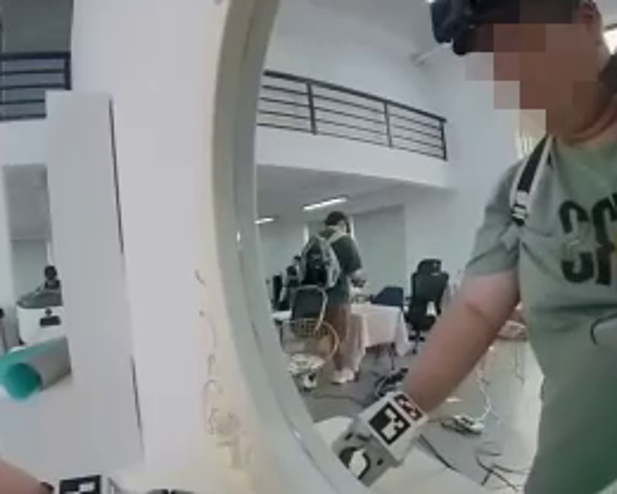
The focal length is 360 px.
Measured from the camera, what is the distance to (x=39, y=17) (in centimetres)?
300.3

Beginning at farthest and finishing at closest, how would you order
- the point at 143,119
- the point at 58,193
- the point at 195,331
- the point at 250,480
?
the point at 58,193 > the point at 143,119 > the point at 195,331 > the point at 250,480

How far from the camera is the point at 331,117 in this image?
476.4cm

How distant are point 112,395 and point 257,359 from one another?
1.16 meters

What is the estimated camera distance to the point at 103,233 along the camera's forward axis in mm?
1255

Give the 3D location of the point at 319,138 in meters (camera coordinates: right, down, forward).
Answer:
(0.164, -1.332, 4.645)

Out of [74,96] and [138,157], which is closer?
[138,157]

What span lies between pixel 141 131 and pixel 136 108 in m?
0.10

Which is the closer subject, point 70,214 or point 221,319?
point 221,319

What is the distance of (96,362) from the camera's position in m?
1.21

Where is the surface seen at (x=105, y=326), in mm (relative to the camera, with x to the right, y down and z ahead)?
(-788, 305, 1239)

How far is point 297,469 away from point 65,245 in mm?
1251

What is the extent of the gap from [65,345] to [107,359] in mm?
228

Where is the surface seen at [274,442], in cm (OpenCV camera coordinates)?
(-2.9, 22.7, 38.8)

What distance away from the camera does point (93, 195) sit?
4.077 feet

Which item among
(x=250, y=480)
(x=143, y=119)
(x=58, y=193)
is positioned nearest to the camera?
(x=250, y=480)

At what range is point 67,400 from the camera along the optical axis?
111.5 centimetres

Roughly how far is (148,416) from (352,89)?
186.91 inches

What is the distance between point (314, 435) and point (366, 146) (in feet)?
16.25

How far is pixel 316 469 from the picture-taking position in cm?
36.3

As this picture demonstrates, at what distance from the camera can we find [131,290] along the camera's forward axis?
121.8cm

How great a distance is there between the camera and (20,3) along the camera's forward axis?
2.88 meters

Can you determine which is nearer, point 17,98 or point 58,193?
point 58,193
